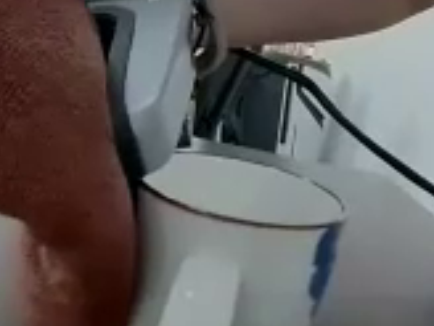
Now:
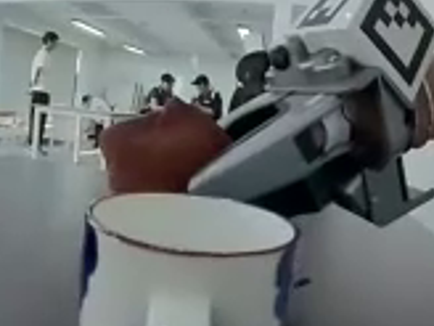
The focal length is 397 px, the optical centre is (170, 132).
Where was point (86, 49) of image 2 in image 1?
out of view
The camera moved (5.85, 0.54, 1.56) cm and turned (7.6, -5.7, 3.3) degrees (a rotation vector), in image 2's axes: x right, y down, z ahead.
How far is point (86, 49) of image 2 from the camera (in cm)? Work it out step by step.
In image 1: out of view, so can't triangulate
Estimated depth ≈ 701.0 cm
